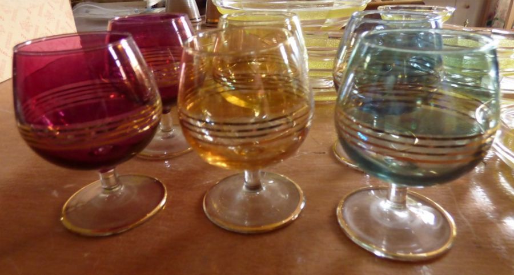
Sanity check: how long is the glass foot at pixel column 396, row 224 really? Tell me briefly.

Best guess, 5.1 centimeters.

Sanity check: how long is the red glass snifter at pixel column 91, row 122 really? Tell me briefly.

Best guess, 9.0 centimeters.

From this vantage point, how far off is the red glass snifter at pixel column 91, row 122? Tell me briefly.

Looks like 21.8 centimeters.

